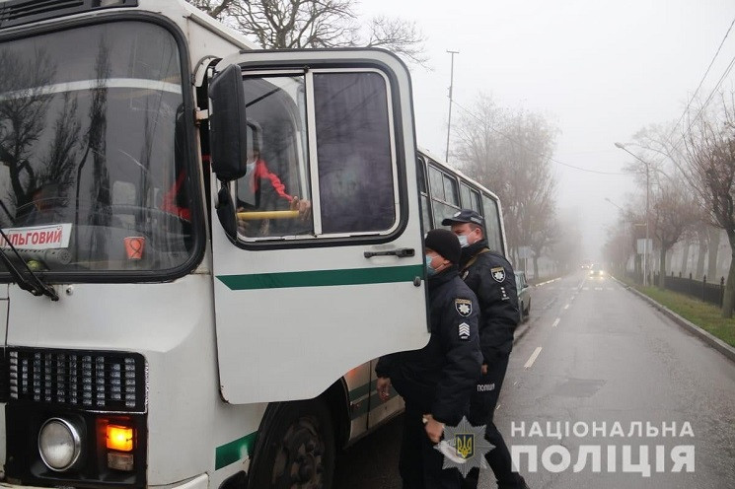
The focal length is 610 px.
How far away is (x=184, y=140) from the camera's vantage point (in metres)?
2.86

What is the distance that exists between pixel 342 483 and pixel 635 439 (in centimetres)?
321

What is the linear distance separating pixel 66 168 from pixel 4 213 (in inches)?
16.1

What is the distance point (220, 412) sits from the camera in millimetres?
2891

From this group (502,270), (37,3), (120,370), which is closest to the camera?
(120,370)

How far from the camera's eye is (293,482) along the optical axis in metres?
3.37

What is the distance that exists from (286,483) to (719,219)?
16362 millimetres

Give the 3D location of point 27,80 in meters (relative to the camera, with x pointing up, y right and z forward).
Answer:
(0.82, -1.70, 3.04)

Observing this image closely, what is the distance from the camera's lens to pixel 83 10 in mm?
2973

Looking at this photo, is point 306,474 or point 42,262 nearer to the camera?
point 42,262

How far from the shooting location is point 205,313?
2.85 meters

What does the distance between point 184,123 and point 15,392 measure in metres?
1.46

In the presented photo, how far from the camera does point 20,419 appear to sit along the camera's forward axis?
9.04 feet

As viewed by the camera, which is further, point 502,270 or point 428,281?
point 502,270

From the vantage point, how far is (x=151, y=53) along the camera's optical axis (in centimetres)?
289

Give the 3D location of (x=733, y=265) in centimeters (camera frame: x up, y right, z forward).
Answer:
(-59, 1021, 1694)

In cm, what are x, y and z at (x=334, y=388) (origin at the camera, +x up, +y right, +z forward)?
(-92, -21, 385)

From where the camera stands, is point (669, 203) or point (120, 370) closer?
point (120, 370)

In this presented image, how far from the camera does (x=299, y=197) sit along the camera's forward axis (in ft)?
10.1

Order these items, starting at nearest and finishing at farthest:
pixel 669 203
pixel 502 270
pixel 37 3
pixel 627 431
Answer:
pixel 37 3
pixel 502 270
pixel 627 431
pixel 669 203

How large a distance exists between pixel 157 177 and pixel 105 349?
31.9 inches

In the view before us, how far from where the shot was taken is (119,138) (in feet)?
9.39

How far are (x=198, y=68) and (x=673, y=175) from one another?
38.9m
